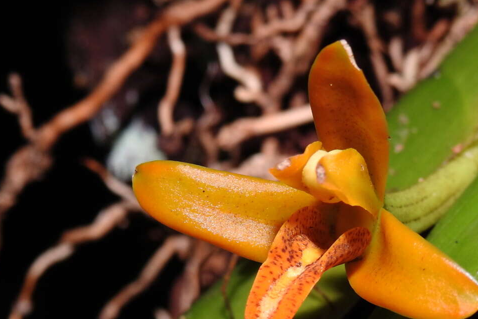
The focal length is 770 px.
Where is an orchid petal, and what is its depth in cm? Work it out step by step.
Position in the image: (217, 205)
Opposite edges: (133, 184), (313, 203)
Apparent size = sqrt((313 - 133)**2 + (203 - 184)**2) = 181 px
Real size ~ 2.1 cm
Distance from the camera = focal length * real size / apparent size = 770 * 2.1 / 181 = 8.9 cm
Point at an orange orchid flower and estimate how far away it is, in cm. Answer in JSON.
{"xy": [314, 214], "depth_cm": 9.2}
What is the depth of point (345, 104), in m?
0.084
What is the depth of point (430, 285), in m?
0.079
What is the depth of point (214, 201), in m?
0.089
